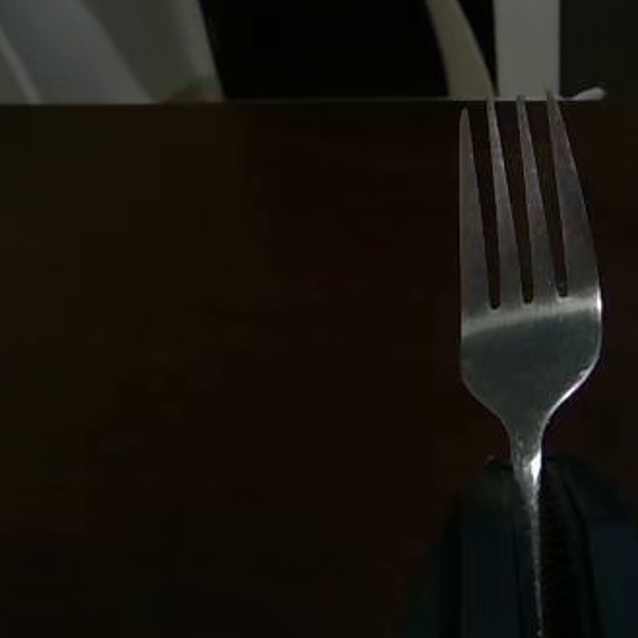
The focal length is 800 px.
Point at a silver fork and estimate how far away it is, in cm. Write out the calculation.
Pixel: (530, 350)
Edge pixels: (464, 378), (586, 378)
Span in pixels = 586 - 464 = 122 px
True span ≈ 1.9 cm
Distance from the camera = focal length × true span / span in pixels = 800 × 1.9 / 122 = 12.5 cm
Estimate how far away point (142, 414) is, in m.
0.290
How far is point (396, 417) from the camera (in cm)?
27.4
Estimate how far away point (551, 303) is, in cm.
12.8
